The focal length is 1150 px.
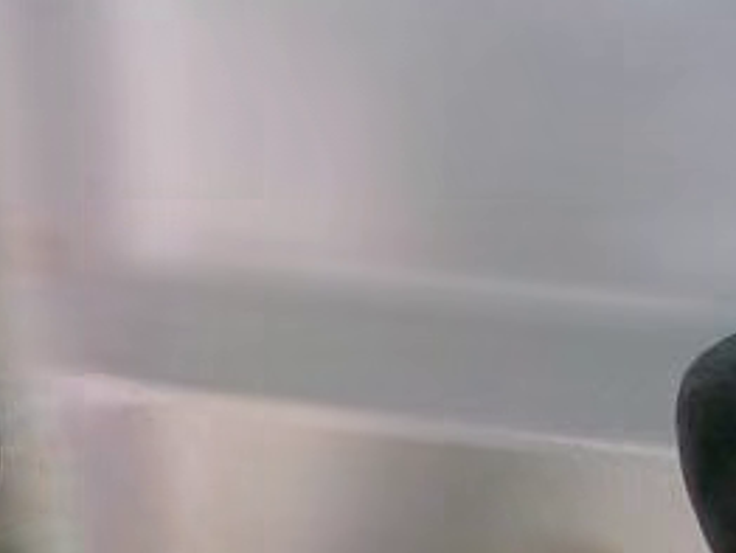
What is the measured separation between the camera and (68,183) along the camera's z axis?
0.333 metres

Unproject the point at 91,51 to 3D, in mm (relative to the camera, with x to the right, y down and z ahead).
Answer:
(-78, -63, 321)

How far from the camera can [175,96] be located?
1.209 ft

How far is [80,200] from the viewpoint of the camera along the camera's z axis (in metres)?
0.338

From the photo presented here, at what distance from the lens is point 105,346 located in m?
0.361

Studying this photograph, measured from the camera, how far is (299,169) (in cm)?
38.5

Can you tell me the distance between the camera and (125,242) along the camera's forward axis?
363 mm

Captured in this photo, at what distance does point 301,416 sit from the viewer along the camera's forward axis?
373 millimetres

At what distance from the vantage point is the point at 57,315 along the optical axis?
35.1cm

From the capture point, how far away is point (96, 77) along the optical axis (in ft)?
1.071
